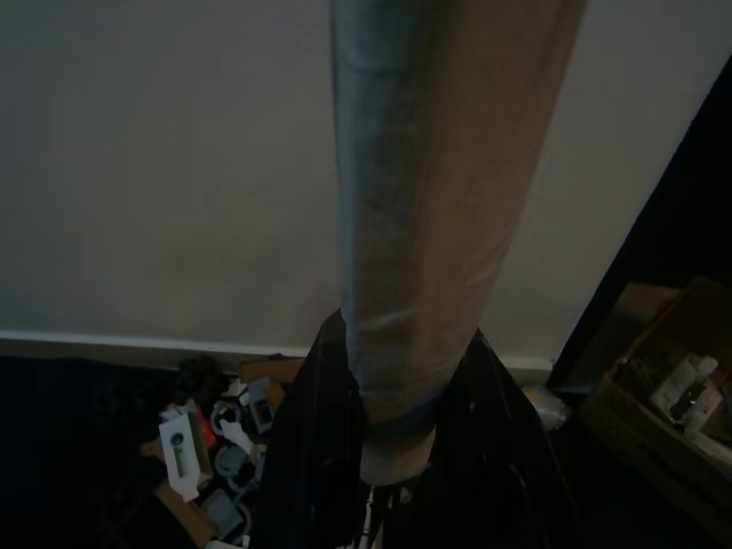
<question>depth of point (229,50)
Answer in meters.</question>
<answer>0.39 meters</answer>
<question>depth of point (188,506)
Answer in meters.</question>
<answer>0.62 meters</answer>
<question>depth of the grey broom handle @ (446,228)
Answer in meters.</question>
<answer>0.06 meters</answer>
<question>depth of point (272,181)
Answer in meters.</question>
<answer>0.48 meters</answer>
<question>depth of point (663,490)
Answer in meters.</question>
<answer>0.58 meters</answer>
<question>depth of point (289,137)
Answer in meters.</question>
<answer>0.45 meters</answer>
